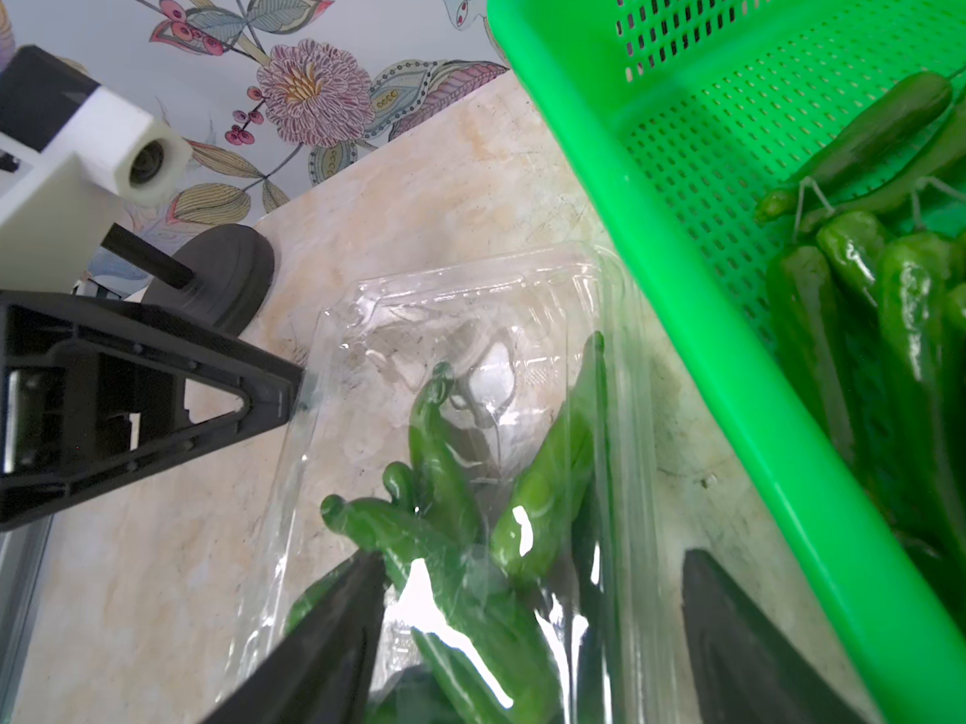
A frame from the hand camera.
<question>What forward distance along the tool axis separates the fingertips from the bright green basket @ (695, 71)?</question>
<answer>Around 0.237 metres</answer>
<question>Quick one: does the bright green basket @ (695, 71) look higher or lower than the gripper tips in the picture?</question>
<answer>Higher</answer>
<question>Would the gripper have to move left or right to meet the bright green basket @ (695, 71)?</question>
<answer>Right</answer>
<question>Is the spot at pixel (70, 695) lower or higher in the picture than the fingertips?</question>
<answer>Lower</answer>
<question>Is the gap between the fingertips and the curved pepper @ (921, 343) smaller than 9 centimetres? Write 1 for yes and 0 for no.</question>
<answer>0</answer>
